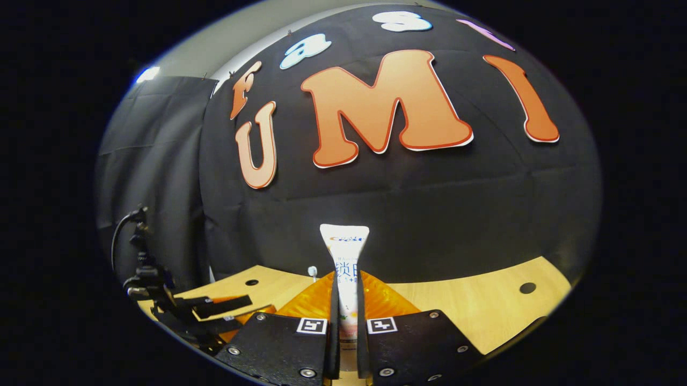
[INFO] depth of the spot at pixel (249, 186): 580 millimeters
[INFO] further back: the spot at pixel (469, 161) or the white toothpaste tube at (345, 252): The spot at pixel (469, 161)
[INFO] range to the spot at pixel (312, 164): 424 millimeters
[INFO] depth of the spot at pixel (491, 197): 257 millimeters
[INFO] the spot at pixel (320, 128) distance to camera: 389 millimeters
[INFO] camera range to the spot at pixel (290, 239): 529 millimeters
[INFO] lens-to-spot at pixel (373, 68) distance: 293 millimeters
